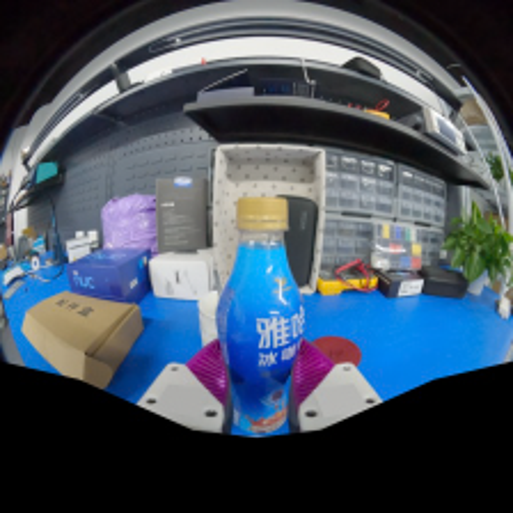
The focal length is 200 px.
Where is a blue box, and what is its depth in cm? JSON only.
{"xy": [113, 275], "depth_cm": 31.3}
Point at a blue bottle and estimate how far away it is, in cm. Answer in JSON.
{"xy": [259, 314], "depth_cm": 9.3}
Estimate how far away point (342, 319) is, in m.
0.366
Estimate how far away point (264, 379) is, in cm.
10.1
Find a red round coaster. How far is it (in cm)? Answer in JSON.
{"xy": [340, 349], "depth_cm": 27.6}
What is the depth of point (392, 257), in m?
0.486
